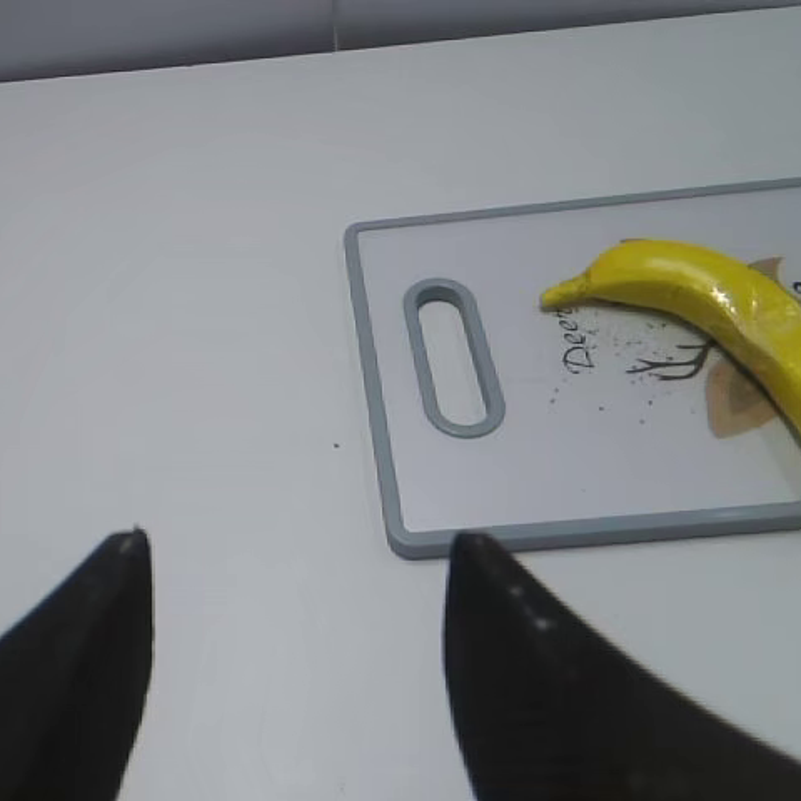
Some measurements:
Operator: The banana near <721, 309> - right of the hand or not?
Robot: Yes
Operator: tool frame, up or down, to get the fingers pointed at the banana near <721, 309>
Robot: Down
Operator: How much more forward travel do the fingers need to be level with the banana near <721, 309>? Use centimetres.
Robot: 29.1 cm
